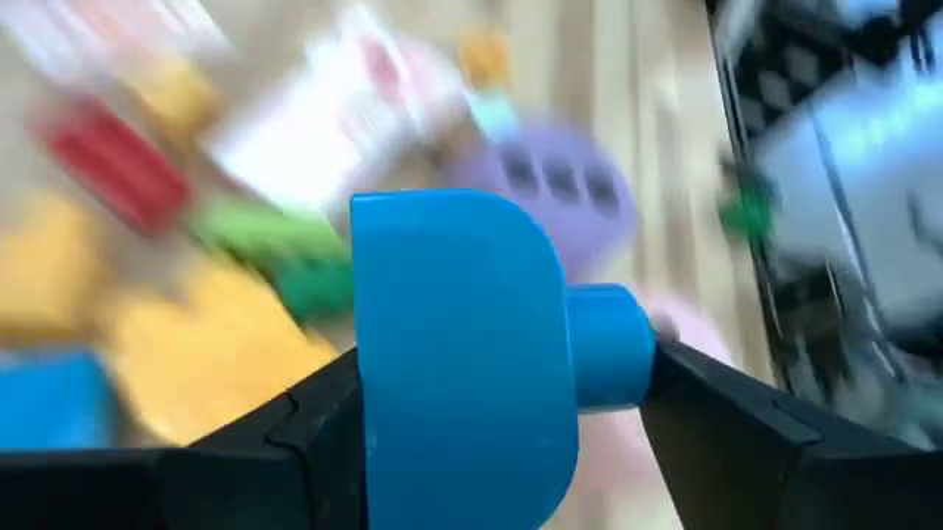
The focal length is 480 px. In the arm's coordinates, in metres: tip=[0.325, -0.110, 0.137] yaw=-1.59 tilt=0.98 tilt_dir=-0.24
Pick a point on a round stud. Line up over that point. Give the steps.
Round stud: at (612, 346)
Spot straight below the gripper: (518, 352)
Error right in the picture ≈ 0.008 m
Error up in the picture ≈ -0.009 m
Picture right, in the arm's axes = (cos(yaw), sin(yaw)) = (cos(-1.59), sin(-1.59)) = (-0.019, -1.000)
Picture up, in the arm's axes = (-sin(yaw), cos(yaw)) = (1.000, -0.019)
Move = error right · picture right + error up · picture up = 0.008 · (-0.019, -1.000) + (-0.009) · (1.000, -0.019) = (-0.009, -0.008) m
New position = tip + move = (0.325, -0.110) + (-0.009, -0.008) = (0.316, -0.118) m
Length of the move = √((-0.009)² + (-0.008)²) = 0.012 m
Already lined up (within 0.02 m)? 0.012 < 0.02, so yes
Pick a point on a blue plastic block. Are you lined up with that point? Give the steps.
Blue plastic block: at (464, 361)
Spot straight below the gripper: (518, 352)
Error right in the picture ≈ -0.020 m
Error up in the picture ≈ -0.013 m
Picture right, in the arm's axes = (cos(yaw), sin(yaw)) = (cos(-1.59), sin(-1.59)) = (-0.019, -1.000)
Picture up, in the arm's axes = (-sin(yaw), cos(yaw)) = (1.000, -0.019)
Move = error right · picture right + error up · picture up = -0.020 · (-0.019, -1.000) + (-0.013) · (1.000, -0.019) = (-0.013, 0.020) m
New position = tip + move = (0.325, -0.110) + (-0.013, 0.020) = (0.312, -0.090) m
Length of the move = √((-0.013)² + 0.020²) = 0.024 m
Lined up (within 0.02 m)? 0.024 ≥ 0.02, so no
